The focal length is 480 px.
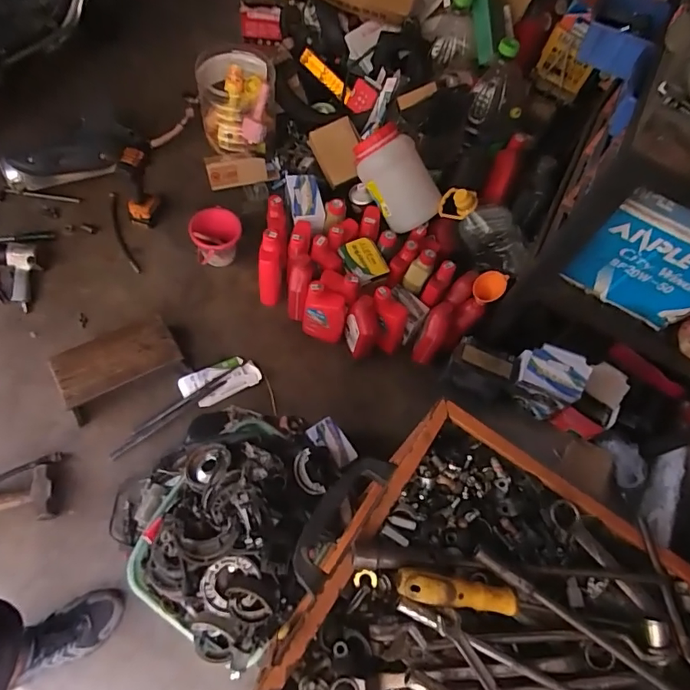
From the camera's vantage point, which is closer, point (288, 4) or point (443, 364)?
point (443, 364)

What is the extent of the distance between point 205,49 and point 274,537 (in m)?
2.401

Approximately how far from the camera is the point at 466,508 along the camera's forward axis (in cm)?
51.4

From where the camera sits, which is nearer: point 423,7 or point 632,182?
point 632,182

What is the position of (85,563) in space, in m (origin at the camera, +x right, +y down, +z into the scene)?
(-0.628, 0.530, 1.154)

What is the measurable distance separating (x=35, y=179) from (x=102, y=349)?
751 mm

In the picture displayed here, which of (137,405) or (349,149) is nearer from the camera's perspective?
(137,405)

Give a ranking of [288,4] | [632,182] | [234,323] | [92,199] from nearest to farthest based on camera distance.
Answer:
[632,182] → [234,323] → [92,199] → [288,4]

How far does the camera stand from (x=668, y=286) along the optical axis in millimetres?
993

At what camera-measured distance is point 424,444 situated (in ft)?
1.774

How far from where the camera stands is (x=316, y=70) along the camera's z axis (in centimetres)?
181.7

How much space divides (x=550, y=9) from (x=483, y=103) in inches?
24.13

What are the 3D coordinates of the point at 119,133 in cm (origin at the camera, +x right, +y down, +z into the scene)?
(-78.8, -74.0, 167.1)

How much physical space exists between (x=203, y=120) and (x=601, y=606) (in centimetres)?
181.7

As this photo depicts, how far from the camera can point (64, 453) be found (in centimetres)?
125.6

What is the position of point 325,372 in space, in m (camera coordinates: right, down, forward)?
(-0.058, 0.081, 1.424)

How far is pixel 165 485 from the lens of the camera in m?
1.215

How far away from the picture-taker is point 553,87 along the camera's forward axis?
1.954 m

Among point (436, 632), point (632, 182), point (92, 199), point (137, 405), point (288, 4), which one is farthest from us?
point (288, 4)

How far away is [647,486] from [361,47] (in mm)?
1788

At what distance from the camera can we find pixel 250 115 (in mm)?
1714

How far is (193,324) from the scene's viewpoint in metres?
1.497

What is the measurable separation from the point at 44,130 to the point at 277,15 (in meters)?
1.042
